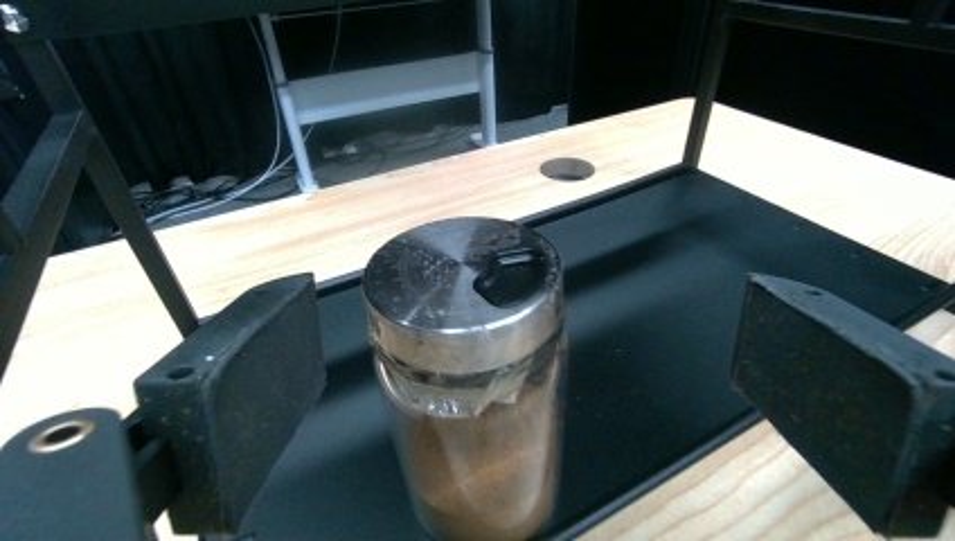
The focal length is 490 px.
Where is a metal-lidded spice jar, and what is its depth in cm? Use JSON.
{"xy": [469, 373], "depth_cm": 11.3}
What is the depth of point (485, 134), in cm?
193.3
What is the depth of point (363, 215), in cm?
36.5
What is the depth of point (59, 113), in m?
0.19
